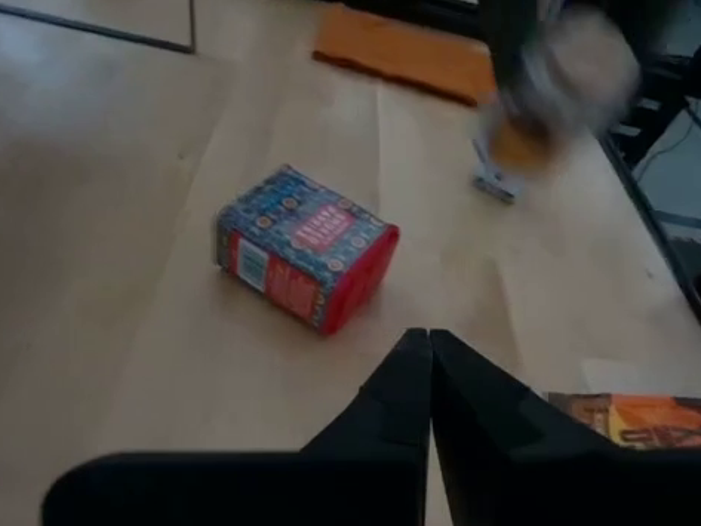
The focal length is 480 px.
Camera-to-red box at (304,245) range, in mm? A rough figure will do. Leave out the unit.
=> 250
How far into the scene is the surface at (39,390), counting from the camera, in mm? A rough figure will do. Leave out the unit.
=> 221
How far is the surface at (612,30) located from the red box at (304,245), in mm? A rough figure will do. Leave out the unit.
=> 162
